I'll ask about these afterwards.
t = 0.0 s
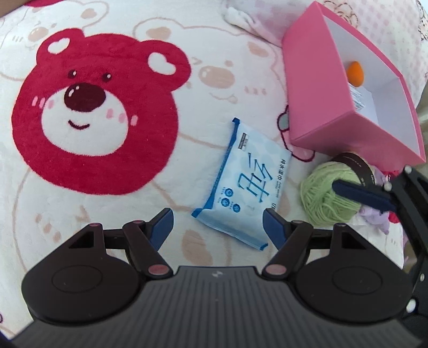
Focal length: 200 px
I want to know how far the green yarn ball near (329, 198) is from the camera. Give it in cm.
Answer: 18.4 cm
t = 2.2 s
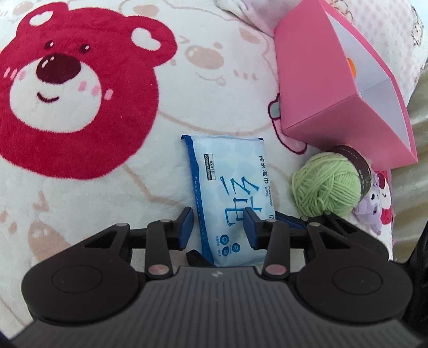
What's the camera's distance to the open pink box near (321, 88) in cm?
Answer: 17.1 cm
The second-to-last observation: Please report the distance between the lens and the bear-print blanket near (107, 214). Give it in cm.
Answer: 16.1 cm
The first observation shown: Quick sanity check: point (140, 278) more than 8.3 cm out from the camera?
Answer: No
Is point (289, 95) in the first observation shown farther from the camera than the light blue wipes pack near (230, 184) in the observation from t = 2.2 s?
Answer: Yes
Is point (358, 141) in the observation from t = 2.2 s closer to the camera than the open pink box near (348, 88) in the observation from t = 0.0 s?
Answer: No
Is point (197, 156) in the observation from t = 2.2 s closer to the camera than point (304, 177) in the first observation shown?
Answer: Yes
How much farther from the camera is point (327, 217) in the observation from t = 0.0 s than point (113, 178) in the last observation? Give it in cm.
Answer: 5.3 cm
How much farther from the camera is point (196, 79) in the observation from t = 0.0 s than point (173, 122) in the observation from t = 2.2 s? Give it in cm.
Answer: 5.6 cm
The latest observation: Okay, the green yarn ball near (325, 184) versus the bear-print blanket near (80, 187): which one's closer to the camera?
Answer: The bear-print blanket
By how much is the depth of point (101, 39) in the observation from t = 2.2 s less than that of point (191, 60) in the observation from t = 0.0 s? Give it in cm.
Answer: 7.8 cm
